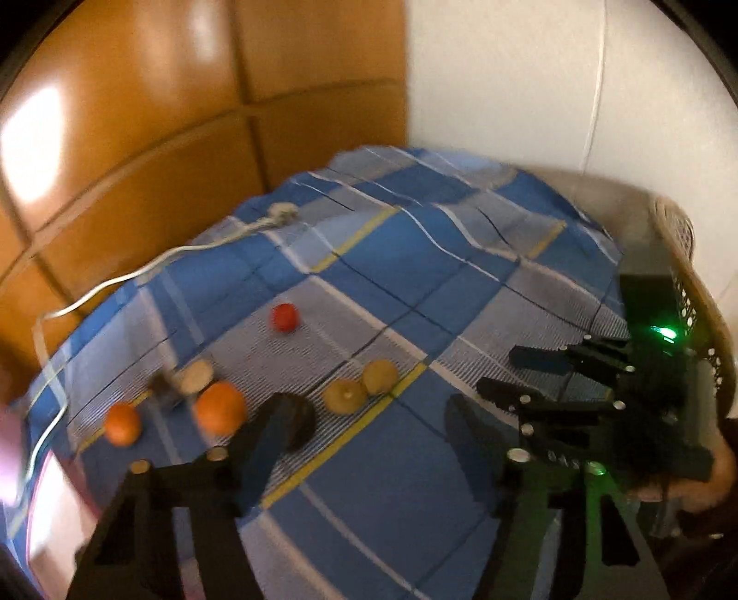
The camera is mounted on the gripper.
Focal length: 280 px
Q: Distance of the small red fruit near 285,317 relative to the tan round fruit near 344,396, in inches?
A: approximately 3.7 inches
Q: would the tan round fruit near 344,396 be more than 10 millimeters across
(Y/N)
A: Y
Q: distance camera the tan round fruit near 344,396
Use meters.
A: approximately 0.191 meters
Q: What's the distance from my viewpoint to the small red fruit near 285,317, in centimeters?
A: approximately 24.2 centimeters
